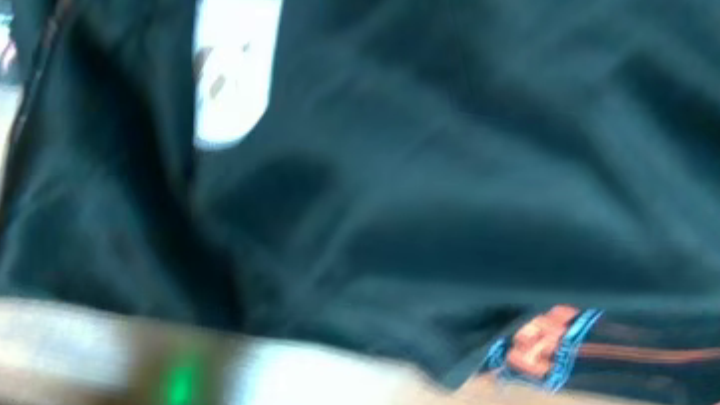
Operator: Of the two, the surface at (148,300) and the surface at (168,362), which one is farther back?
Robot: The surface at (168,362)
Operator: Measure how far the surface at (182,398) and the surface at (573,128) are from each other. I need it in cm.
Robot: Roughly 18.2 cm
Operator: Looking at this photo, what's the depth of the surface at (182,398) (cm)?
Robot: Roughly 26.0 cm
